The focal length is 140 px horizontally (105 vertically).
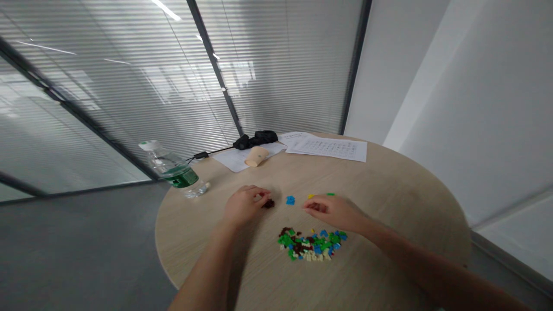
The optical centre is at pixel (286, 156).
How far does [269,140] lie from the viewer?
690mm

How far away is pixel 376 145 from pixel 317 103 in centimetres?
107.5

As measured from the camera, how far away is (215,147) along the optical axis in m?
1.370

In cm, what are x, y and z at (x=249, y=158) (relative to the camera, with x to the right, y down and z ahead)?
(-13.9, 1.1, 52.0)

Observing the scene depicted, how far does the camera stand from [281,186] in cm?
42.7

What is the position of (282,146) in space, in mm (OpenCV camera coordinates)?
(-21, -62, 670)

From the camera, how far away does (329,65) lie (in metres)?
1.148

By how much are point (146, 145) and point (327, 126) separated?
4.711ft

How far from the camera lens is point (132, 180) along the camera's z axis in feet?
4.651

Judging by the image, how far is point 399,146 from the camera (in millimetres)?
992

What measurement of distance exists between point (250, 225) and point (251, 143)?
0.480 meters

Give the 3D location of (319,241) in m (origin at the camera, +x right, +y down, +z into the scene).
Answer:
(0.065, 0.221, 0.268)

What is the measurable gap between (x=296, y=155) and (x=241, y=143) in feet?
0.889

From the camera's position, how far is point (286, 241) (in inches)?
10.80

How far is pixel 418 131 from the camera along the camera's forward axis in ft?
2.966

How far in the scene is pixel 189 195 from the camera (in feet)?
1.335

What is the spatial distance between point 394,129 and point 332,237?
3.389ft

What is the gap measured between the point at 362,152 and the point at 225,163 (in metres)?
0.573
